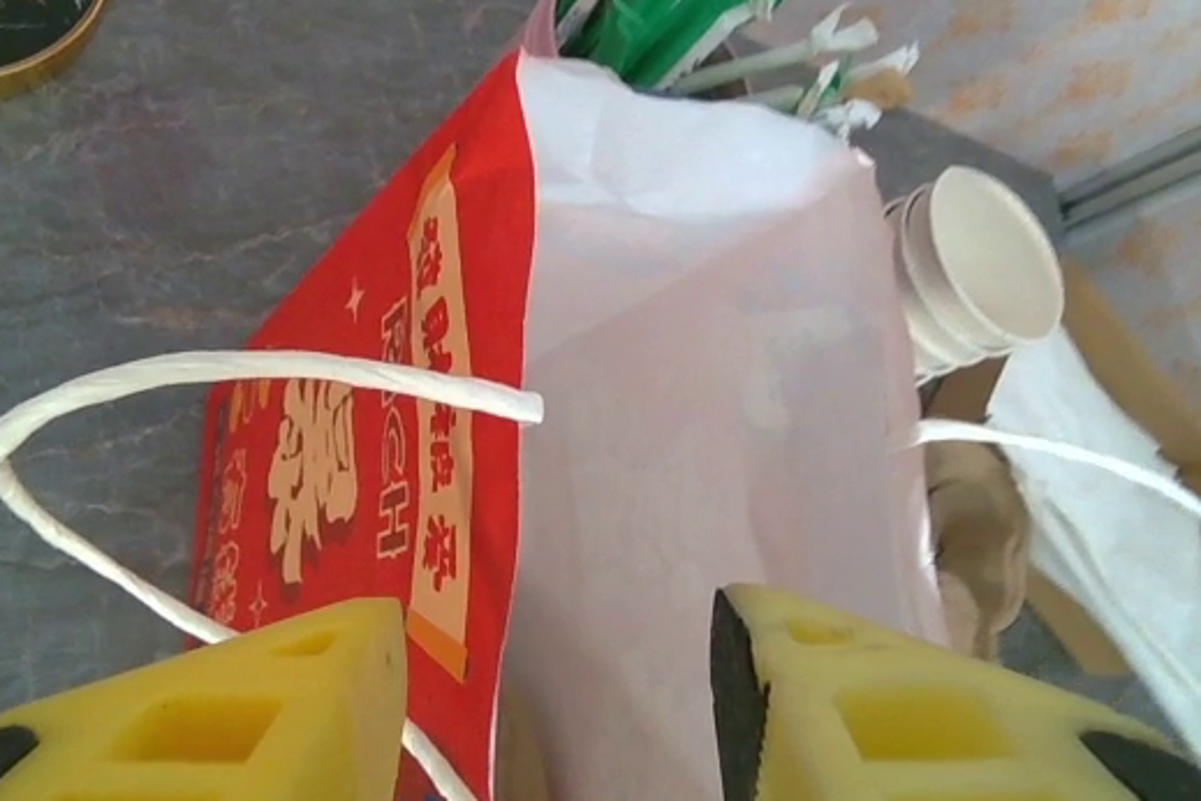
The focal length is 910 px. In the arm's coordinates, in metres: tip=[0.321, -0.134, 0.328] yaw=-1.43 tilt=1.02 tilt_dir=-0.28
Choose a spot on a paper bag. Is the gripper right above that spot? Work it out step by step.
Paper bag: pixel (662, 262)
Going straight down, the gripper lands at: (102, 696)
Gap right in the image ≈ 0.105 m
Gap up in the image ≈ 0.116 m
Image right, in the arm's axes = (cos(yaw), sin(yaw)) = (cos(-1.43), sin(-1.43)) = (0.140, -0.990)
Image up, in the arm's axes = (-sin(yaw), cos(yaw)) = (0.990, 0.140)
Move = gap right * image right + gap up * image up = 0.105 * (0.140, -0.990) + 0.116 * (0.990, 0.140) = (0.130, -0.088) m
Goal = tip + move = (0.321, -0.134) + (0.130, -0.088) = (0.451, -0.222) m
Distance to move = sqrt(0.130^2 + (-0.088)^2) = 0.157 m
Lined up (within 0.02 m)? 0.157 >= 0.02, so no
